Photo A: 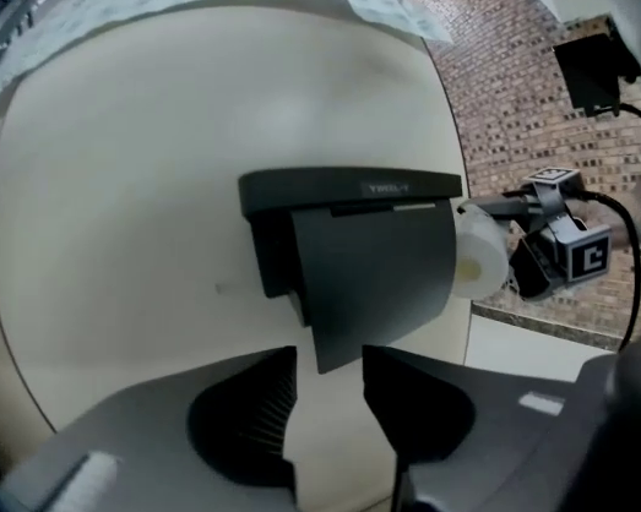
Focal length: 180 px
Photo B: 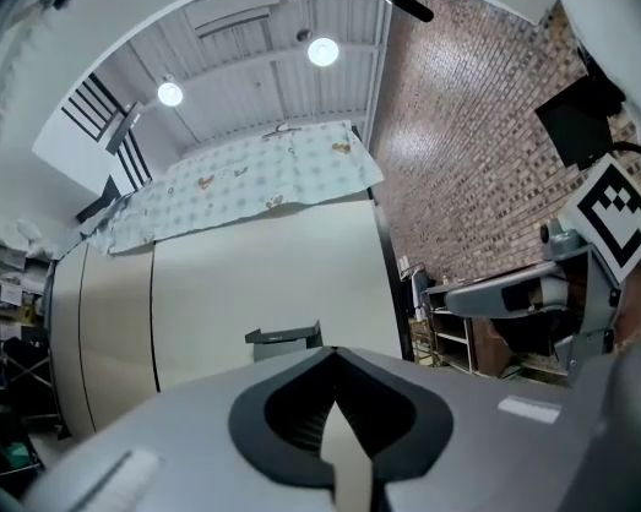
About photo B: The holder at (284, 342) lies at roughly 16 inches from the camera.
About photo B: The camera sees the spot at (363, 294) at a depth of 20 inches.
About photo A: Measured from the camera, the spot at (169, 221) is 6 inches away.
